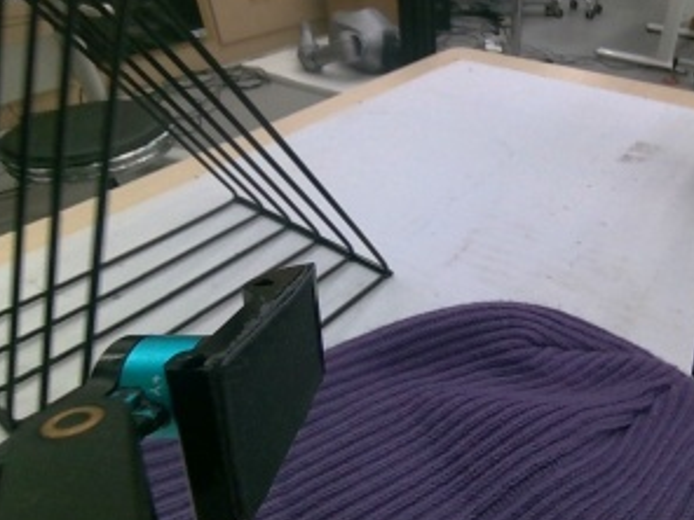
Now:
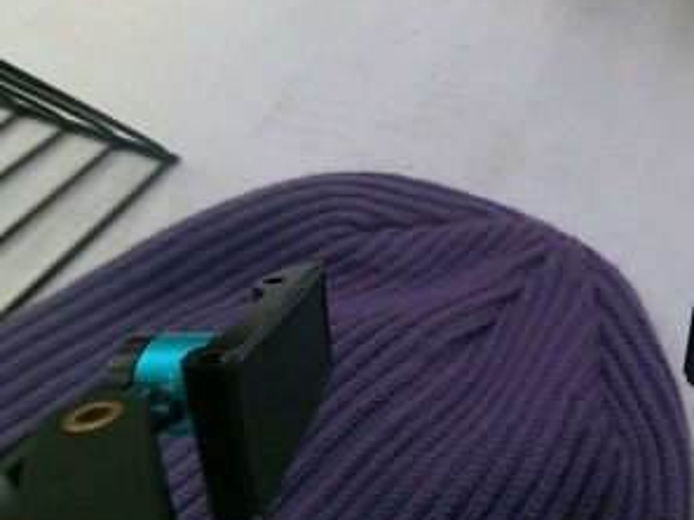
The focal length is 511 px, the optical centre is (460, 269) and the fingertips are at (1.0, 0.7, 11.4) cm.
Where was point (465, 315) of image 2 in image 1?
[610, 416]
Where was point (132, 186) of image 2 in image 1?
[361, 288]
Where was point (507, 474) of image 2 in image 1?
out of view
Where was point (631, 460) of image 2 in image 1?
out of view
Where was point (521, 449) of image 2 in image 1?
[654, 511]
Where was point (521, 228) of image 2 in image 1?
[652, 363]
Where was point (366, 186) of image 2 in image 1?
[540, 315]
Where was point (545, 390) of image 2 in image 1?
[670, 477]
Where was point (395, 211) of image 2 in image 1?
[557, 336]
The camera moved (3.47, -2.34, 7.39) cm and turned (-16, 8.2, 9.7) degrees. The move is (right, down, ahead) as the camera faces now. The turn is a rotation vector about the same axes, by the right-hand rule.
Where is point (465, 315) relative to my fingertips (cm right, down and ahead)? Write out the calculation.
In image 1: (610, 416)
Lens distortion: small
Without the rotation = (610, 416) rotated by (16, -8.2, -9.7) degrees = (539, 248)
Disparity in x = 539 - 465 = 74 px
Pixels from centre = 539 - 460 = 79 px
Depth = (focal length × move right - pixels from centre × move ahead) / disparity = (511 × 3.47 - 79 × 7.39) / 74 = (1773.17 - 583.81) / 74 = 1189.36 / 74 = 16.1 cm
Right of the camera = (x - centre x) × depth / focal length = (465 - 460) × 16.1 / 511 = 0.2 cm
Down from the camera = (y - centre y) × depth / focal length = (315 - 269) × 16.1 / 511 = 1.4 cm
From the fingertips = (right, down, depth) - fingertips = (0.2, 1.4, 16.1) - (1.0, 0.7, 11.4) = (-0.8, 0.7, 4.7) cm
Between the fingers? no
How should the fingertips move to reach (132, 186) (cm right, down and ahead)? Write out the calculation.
In image 1: (361, 288)
Lens distortion: small
Without the rotation = (361, 288) rotated by (16, -8.2, -9.7) degrees = (271, 166)
Disparity in x = 271 - 132 = 139 px
Pixels from centre = 271 - 460 = -189 px
Depth = (focal length × move right - pixels from centre × move ahead) / disparity = (511 × 3.47 - (-189) × 7.39) / 139 = (1773.17 - (-1396.71)) / 139 = 3169.88 / 139 = 22.8 cm
Right of the camera ≈ -14.8 cm
Down from the camera ≈ -3.7 cm
From the fingertips = (right, down, depth) - fingertips = (-14.8, -3.7, 22.8) - (1.0, 0.7, 11.4) = (-15.8, -4.4, 11.4) cm
Between the fingers? no
